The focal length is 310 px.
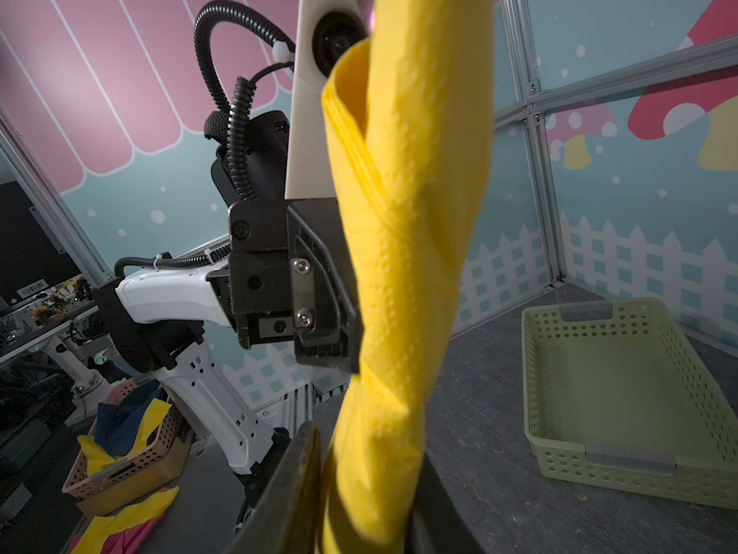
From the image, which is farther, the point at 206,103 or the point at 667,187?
the point at 206,103

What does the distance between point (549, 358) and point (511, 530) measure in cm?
30.4

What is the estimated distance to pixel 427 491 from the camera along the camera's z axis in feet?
0.220

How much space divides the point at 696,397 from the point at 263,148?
0.611 m

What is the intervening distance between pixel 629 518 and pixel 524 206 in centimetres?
61.2

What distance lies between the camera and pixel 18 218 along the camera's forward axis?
0.661 meters

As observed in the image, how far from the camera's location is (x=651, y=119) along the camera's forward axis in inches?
20.60

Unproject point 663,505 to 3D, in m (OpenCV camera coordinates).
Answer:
(0.350, 0.254, 0.394)

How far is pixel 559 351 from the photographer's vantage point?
0.628m

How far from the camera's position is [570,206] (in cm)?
75.2

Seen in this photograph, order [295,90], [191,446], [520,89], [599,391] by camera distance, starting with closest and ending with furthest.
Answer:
[295,90] < [599,391] < [520,89] < [191,446]

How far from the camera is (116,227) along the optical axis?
0.632 metres

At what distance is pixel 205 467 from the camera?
2.315 feet

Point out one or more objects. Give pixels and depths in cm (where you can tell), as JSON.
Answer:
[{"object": "pale green perforated basket", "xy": [630, 398], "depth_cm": 50.8}, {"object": "napkin", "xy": [411, 192]}]

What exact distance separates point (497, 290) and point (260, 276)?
83.4 cm

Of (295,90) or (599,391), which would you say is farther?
(599,391)

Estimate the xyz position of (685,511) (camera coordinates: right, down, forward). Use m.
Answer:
(0.364, 0.252, 0.383)

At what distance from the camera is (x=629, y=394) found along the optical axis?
1.677ft
